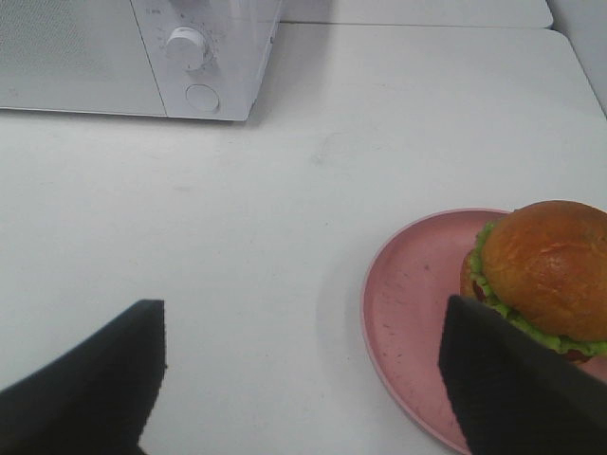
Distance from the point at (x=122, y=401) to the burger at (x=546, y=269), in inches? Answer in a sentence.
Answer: The distance of the burger at (x=546, y=269) from the point at (x=122, y=401) is about 11.2 inches.
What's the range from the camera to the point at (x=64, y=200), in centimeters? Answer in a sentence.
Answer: The point at (x=64, y=200) is at a depth of 48.4 centimeters.
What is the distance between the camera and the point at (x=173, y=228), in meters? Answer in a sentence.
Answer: The point at (x=173, y=228) is at a depth of 0.456 meters.
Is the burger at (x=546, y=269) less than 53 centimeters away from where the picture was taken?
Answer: yes
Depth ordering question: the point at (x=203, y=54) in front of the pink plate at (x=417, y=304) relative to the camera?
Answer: no
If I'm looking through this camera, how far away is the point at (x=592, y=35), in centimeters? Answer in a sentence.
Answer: The point at (x=592, y=35) lies at roughly 59.0 centimeters from the camera.
